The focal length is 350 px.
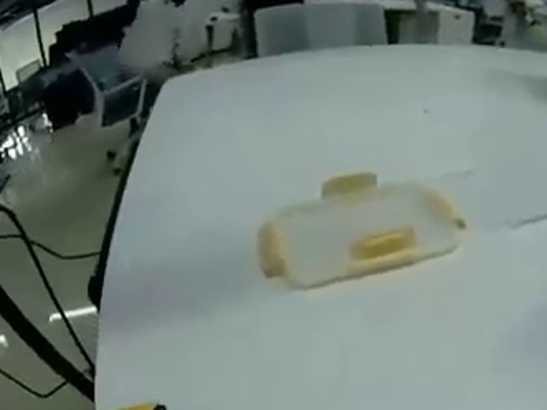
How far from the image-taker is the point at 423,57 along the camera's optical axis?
0.910 m

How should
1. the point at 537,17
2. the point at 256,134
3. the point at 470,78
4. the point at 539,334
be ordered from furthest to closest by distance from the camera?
the point at 537,17 > the point at 470,78 > the point at 256,134 > the point at 539,334

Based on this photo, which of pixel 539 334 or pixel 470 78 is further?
pixel 470 78

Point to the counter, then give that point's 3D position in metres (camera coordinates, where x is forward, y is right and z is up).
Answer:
(371, 409), at (0.199, 0.059, -0.136)

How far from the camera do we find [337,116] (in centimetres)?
57.4

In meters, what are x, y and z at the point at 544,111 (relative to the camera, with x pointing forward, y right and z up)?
(0.552, 0.542, 0.217)

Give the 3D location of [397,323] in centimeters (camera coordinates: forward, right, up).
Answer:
(25.0, 9.5, -9.2)

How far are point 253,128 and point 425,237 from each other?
357mm

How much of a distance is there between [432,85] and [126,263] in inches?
26.55

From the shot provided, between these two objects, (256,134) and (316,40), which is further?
(316,40)

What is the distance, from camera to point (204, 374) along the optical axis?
0.800 ft

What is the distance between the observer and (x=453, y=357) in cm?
21.5

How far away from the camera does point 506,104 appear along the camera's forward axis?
578mm

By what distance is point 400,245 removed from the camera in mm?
288

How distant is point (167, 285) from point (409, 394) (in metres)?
0.236

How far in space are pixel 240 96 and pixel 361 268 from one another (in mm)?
546

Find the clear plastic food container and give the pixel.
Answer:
(357, 230)

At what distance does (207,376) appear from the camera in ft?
0.795

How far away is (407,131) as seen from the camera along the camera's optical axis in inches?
19.85
